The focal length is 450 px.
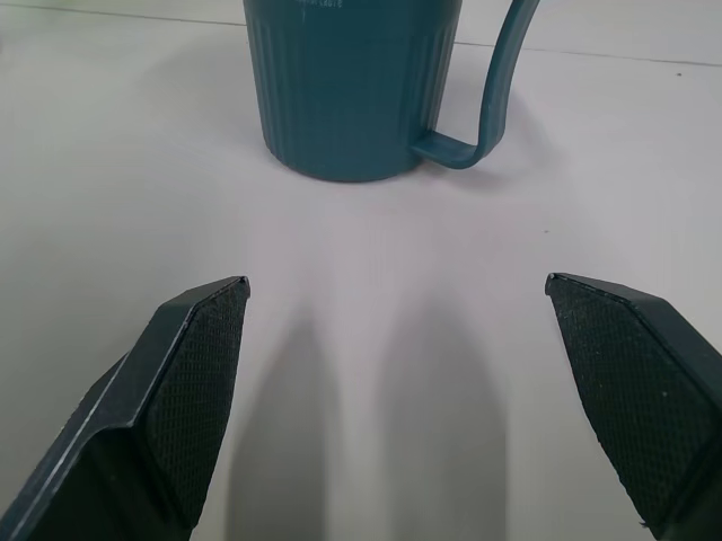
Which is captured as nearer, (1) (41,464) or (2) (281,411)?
(1) (41,464)

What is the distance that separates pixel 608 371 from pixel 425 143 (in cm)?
11.7

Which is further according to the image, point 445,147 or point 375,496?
point 445,147

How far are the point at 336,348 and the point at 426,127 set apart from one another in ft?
0.322

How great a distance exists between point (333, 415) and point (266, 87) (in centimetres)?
11.5

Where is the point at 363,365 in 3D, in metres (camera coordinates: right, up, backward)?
(0.002, -0.026, -0.122)

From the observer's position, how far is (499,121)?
0.158 meters

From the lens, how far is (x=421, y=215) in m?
0.166

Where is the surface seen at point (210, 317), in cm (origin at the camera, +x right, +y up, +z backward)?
(-2.6, -0.8, -7.9)

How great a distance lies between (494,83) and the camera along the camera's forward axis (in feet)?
0.487

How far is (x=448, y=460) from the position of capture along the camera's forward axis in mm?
105

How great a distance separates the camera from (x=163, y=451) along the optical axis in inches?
2.37

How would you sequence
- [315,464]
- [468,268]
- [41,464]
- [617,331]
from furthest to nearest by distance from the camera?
[468,268] > [315,464] > [617,331] > [41,464]

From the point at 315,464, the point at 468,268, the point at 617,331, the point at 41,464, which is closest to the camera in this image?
the point at 41,464

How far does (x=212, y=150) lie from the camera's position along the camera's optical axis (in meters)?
0.193

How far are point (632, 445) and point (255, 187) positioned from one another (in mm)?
148

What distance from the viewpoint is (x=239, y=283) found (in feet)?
0.314

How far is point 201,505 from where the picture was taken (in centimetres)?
7.0

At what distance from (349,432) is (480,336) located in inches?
1.84

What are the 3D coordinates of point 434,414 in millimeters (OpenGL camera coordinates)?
(20, -37, -113)

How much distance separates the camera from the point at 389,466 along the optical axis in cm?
10.4

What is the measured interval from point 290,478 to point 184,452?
42 mm

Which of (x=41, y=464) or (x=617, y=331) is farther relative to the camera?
(x=617, y=331)
